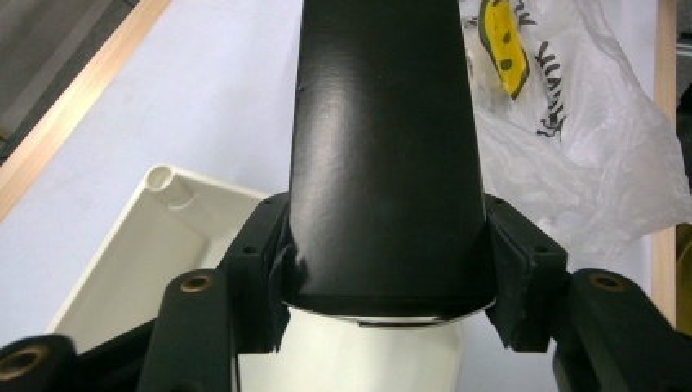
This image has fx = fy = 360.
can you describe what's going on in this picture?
a gripper is holding a black box-like object between its two dark fingers, partly over an off-white plastic bin. a crumpled translucent plastic bag with black lettering and a yellow graphic lies off to the right. it all sits on a pale surface with wooden edges.
The tray at (x=139, y=252) — depth (m)? Digits only.
0.221
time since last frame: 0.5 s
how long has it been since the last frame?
it's been 0.5 s since the last frame.
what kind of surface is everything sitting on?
it's a pale, whitish surface with light wooden edging along the sides.
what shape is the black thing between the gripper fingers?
it's a long, roughly rectangular shape with a slightly curved near edge.
